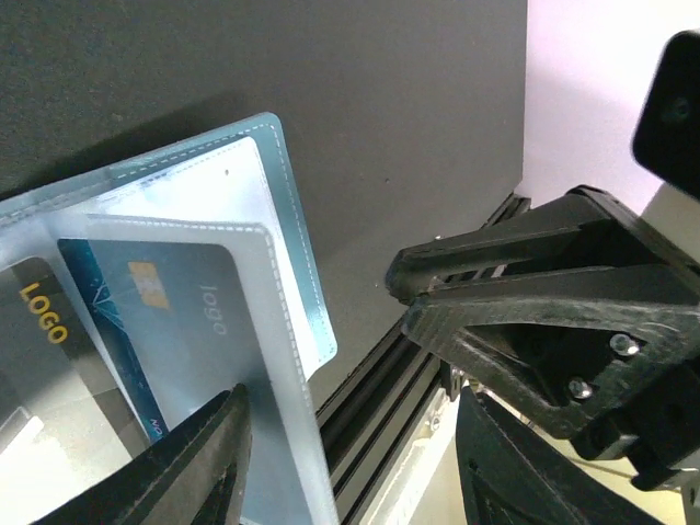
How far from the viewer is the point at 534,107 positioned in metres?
0.615

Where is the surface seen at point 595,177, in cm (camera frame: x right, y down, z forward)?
(35.1, -12.2, 61.0)

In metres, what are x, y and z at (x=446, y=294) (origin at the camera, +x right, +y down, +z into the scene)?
(0.027, 0.009, 0.120)

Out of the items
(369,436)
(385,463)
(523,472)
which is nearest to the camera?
(523,472)

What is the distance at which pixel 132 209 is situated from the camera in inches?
4.24

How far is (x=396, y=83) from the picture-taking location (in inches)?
9.84

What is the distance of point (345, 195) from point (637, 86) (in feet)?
1.759

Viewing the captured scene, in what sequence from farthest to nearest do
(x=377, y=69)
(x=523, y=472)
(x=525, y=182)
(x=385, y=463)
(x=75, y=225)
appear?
(x=525, y=182) → (x=385, y=463) → (x=377, y=69) → (x=75, y=225) → (x=523, y=472)

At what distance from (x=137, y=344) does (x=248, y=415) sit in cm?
3.3

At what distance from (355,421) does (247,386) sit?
0.183 meters

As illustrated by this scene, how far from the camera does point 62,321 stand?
9.8cm

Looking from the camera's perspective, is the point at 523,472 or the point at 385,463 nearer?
the point at 523,472

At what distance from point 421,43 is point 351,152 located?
0.369 feet

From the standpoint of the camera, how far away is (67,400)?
10.0 centimetres

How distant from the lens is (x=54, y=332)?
9.6cm

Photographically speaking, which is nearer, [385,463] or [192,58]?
[192,58]

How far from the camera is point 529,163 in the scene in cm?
64.6

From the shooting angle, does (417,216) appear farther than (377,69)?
Yes

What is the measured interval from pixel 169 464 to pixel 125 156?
8.8 cm

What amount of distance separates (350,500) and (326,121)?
21.0 centimetres

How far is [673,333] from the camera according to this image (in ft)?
0.381

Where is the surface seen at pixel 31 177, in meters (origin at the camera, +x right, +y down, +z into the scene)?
(-0.074, -0.020, 0.099)

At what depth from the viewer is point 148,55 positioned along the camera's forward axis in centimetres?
12.1
